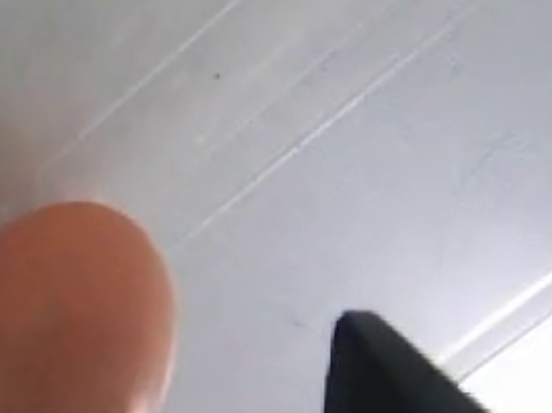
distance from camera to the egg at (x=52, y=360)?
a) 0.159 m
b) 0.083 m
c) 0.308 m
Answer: a
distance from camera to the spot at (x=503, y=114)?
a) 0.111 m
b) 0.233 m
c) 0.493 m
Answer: b
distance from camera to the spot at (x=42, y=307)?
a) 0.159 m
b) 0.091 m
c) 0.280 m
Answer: a
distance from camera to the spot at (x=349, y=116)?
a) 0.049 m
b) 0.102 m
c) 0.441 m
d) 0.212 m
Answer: d
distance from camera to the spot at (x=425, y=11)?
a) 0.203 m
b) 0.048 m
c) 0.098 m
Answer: a
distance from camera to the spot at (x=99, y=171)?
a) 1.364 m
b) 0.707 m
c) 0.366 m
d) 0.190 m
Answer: d
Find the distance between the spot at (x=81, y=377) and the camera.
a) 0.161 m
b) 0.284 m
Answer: a
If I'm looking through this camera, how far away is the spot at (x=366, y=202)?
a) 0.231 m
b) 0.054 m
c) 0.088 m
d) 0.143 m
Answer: a
